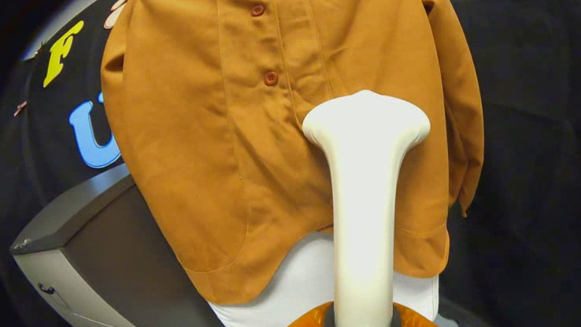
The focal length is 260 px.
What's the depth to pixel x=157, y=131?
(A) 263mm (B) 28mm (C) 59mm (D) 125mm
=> A
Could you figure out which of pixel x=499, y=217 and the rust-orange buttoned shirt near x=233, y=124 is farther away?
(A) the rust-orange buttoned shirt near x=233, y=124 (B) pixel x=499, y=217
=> B
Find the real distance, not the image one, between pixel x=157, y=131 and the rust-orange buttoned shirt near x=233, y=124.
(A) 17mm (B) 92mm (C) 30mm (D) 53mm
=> B
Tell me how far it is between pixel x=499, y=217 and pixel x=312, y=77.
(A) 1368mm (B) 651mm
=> B
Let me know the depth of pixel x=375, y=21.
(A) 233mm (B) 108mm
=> A
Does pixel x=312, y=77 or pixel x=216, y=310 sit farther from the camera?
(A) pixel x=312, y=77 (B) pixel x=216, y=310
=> B
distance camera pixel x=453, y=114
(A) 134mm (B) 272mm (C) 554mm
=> B
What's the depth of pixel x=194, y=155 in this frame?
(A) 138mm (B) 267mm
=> B
